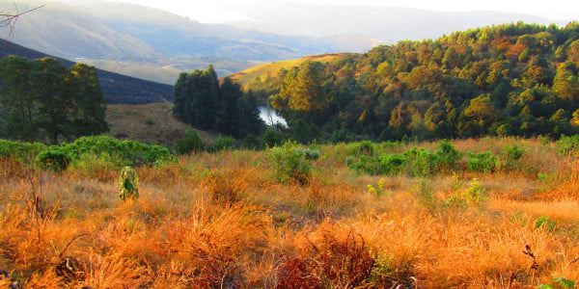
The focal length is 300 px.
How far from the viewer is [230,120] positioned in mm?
36281

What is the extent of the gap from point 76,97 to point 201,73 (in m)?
15.9

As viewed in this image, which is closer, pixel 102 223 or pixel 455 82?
pixel 102 223

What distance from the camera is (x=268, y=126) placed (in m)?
40.5

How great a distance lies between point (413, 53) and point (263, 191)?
5207 cm

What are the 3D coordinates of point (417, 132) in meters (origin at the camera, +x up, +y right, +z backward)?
(1.30, 13.75, -32.47)

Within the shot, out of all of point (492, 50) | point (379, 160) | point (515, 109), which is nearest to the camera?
point (379, 160)

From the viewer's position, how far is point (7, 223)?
3035 mm

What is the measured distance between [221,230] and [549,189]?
19.4 ft

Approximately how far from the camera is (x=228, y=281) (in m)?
2.59

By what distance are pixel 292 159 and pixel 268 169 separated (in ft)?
2.56

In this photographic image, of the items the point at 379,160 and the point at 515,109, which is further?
the point at 515,109

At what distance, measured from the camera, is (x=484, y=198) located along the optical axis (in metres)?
4.76

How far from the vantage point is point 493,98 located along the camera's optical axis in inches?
1308

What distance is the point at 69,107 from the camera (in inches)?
866

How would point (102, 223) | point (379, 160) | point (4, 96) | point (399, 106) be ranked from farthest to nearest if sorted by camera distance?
point (399, 106)
point (4, 96)
point (379, 160)
point (102, 223)

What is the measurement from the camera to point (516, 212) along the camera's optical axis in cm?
405

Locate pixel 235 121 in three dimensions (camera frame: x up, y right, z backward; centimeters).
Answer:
(271, -639, -3603)

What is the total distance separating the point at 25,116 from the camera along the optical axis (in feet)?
70.1

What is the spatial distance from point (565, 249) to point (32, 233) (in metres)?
5.15

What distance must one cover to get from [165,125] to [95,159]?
1094 inches

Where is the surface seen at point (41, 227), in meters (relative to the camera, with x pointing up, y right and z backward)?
(-0.79, -2.33, -2.84)

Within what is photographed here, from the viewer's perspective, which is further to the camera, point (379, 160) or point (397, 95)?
point (397, 95)
